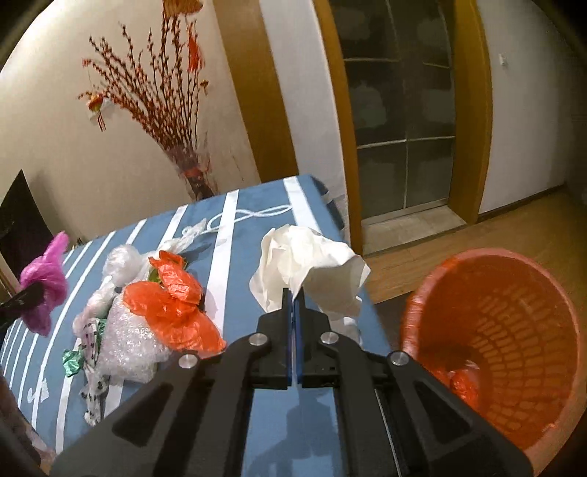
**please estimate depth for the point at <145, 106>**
14.9 in

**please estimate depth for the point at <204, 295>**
10.1 in

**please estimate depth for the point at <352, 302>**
5.3 in

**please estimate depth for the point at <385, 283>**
44.1 in

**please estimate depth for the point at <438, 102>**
39.4 in

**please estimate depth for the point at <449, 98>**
38.4 in

